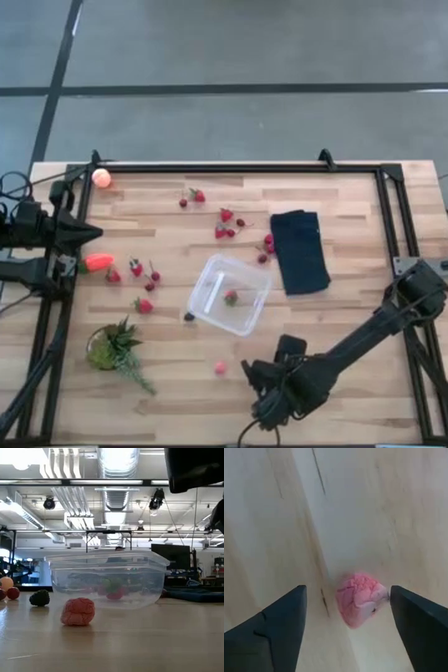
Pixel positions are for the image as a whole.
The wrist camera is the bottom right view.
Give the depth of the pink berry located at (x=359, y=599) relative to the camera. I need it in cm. Estimated at 10.8 centimeters.
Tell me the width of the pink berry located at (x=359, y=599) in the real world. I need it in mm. Roughly 28 millimeters.
